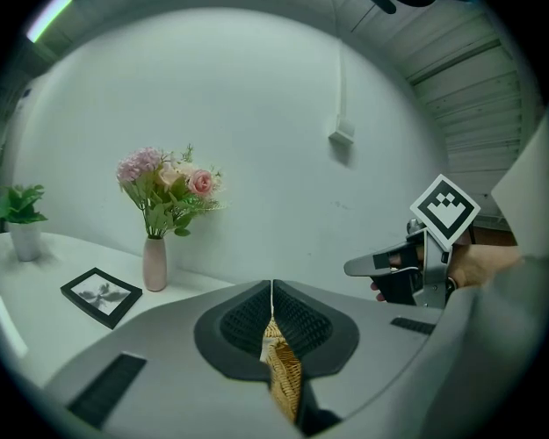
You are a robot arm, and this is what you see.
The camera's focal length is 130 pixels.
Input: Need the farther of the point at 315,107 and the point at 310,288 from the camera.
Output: the point at 315,107
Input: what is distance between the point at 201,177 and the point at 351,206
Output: about 51.2 cm
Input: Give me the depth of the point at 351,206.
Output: about 48.2 cm
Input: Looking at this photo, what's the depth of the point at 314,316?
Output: about 6.4 cm
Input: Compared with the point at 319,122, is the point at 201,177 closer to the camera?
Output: yes
